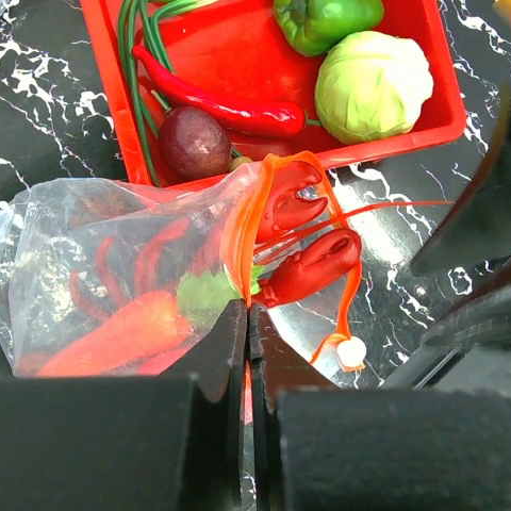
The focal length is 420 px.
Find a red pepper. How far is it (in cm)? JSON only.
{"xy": [254, 117], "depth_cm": 36.1}
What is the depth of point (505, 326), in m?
0.195
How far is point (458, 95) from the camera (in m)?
0.361
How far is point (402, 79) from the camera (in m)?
0.331
